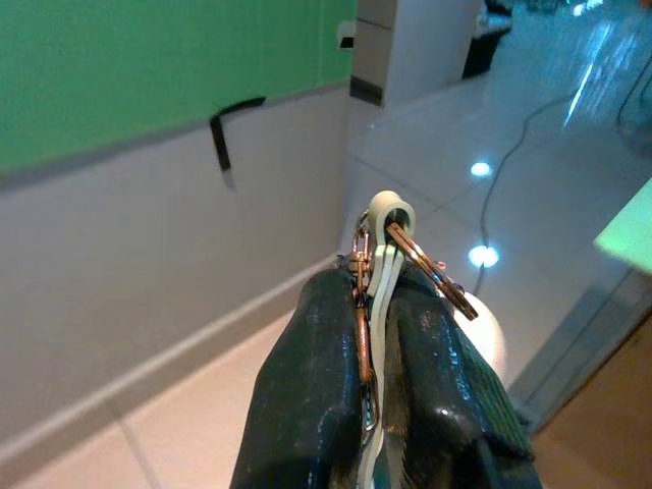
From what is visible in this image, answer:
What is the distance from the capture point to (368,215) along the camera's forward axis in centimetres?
7.6

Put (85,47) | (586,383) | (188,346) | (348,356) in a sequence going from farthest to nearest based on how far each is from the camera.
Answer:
(188,346)
(586,383)
(85,47)
(348,356)

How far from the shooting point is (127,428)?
806 mm

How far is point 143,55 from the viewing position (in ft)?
1.62

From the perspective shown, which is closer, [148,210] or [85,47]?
[85,47]

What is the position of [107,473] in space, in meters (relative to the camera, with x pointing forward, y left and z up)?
(0.751, 0.411, -0.420)

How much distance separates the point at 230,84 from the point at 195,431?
64.9cm

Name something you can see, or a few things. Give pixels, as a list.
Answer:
- keys (364, 341)

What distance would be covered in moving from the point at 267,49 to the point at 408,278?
0.61 m

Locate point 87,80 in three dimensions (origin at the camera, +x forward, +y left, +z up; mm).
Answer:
(468, 281, 190)

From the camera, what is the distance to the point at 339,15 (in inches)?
25.79

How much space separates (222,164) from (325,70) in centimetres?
24.0

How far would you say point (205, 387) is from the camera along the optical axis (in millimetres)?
865

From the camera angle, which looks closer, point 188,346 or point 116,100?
point 116,100

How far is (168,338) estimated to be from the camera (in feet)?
2.65

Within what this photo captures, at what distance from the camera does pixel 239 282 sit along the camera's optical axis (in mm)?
857

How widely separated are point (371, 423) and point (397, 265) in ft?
0.10

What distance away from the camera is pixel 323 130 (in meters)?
0.79
